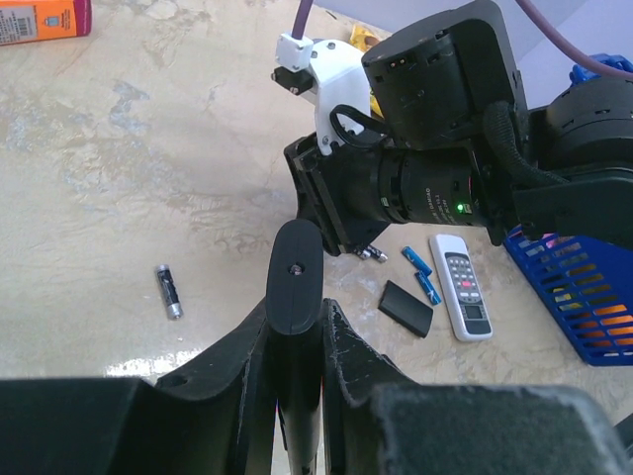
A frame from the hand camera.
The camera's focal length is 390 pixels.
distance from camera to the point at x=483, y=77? 185 mm.
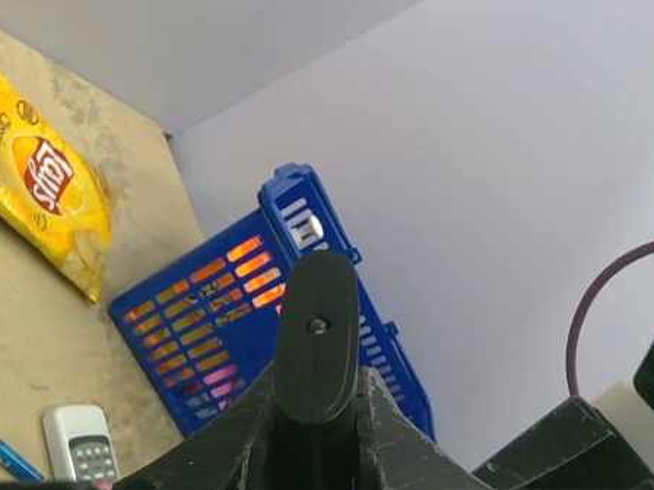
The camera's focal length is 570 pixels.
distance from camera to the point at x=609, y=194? 783 mm.
